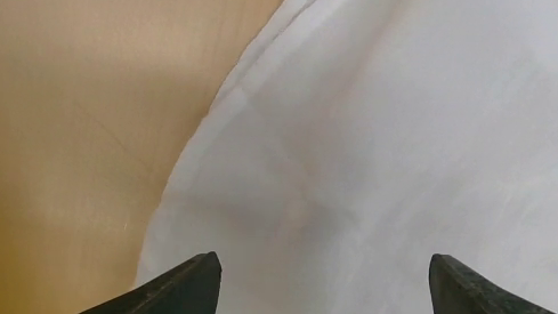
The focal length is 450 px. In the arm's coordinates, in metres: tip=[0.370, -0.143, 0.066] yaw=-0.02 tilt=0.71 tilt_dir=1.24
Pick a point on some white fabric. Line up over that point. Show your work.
White fabric: at (483, 99)
Going straight down, the gripper lands at: (298, 228)
Error right in the picture ≈ 0.083 m
Error up in the picture ≈ 0.055 m
Picture right, in the arm's axes = (cos(yaw), sin(yaw)) = (cos(-0.02), sin(-0.02)) = (1.000, -0.020)
Picture up, in the arm's axes = (-sin(yaw), cos(yaw)) = (0.020, 1.000)
Move = error right × picture right + error up × picture up = 0.083 × (1.000, -0.020) + 0.055 × (0.020, 1.000) = (0.084, 0.053) m
Goal = tip + move = (0.370, -0.143) + (0.084, 0.053) = (0.454, -0.090) m
Length of the move = √(0.084² + 0.053²) = 0.099 m
Lined up to begin with (within 0.02 m)? 0.099 ≥ 0.02, so no
